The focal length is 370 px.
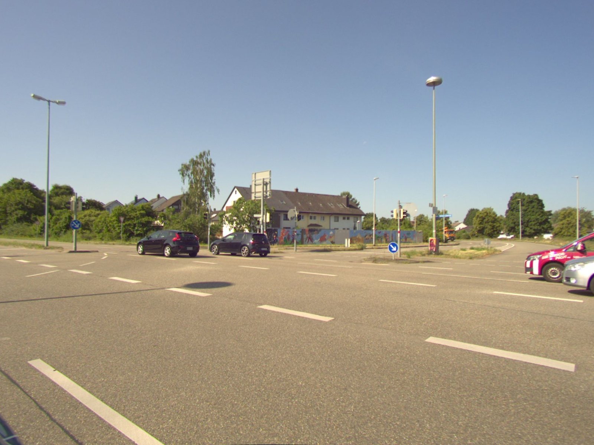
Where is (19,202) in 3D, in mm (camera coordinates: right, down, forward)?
(-54405, -3848, 69198)

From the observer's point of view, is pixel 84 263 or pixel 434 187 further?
pixel 434 187

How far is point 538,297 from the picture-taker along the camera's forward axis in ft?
27.4

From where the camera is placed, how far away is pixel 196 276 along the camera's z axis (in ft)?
35.4

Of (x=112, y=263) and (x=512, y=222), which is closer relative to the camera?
(x=112, y=263)

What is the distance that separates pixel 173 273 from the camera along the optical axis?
11.4m

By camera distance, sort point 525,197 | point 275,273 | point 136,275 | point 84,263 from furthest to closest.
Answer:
1. point 525,197
2. point 84,263
3. point 275,273
4. point 136,275

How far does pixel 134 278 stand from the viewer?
10220 millimetres

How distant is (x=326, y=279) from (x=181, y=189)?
1722 inches

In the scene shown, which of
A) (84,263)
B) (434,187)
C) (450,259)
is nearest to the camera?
(84,263)

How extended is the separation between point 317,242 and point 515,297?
140 ft

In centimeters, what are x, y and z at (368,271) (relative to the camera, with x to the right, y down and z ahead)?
(265, 179, 1411)

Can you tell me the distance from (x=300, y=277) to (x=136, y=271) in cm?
561

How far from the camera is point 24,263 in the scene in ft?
48.3

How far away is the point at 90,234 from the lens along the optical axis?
56.6m

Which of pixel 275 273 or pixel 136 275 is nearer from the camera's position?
pixel 136 275

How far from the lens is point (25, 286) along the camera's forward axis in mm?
8816

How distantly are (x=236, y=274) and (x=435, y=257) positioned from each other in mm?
17384

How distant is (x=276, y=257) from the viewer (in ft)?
71.0

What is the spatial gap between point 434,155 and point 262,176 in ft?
41.3

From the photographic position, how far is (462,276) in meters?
13.2

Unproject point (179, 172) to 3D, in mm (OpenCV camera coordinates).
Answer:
(-16849, -6937, 52195)

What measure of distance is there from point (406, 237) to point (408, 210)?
40204 mm
